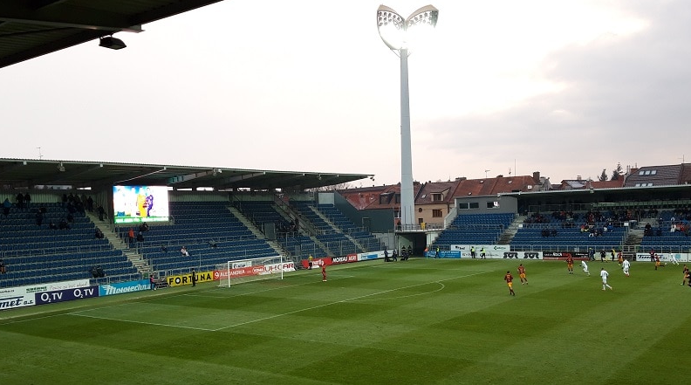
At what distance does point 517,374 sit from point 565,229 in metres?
46.3

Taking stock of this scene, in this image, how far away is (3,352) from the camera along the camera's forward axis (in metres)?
22.6

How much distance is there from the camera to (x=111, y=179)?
47.8 metres

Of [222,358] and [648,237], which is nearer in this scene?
[222,358]

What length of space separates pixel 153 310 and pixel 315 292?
965 cm

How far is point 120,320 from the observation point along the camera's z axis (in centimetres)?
2886

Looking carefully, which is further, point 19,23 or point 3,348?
point 3,348

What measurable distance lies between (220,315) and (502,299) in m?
14.4

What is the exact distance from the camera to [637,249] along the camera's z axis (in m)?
53.0

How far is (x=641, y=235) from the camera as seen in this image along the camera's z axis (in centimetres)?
5565

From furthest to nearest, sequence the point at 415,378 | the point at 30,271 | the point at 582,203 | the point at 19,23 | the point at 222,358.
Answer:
1. the point at 582,203
2. the point at 30,271
3. the point at 222,358
4. the point at 415,378
5. the point at 19,23

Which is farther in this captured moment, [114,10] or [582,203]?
[582,203]

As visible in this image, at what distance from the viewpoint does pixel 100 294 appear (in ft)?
130

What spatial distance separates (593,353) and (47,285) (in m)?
31.5

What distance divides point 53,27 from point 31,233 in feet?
119

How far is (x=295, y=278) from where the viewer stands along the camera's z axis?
150 ft

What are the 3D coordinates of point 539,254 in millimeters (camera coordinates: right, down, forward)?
(18460, 5891, 56912)

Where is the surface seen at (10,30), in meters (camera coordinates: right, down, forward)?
(-6.14, -2.98, 11.00)

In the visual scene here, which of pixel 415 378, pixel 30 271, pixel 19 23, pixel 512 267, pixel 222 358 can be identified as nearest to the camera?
pixel 19 23

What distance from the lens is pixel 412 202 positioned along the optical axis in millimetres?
67552

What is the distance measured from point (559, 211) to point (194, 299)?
139ft

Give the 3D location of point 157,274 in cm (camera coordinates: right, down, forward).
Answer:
(-1368, 597, 4358)

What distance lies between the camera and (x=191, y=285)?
43.7 m
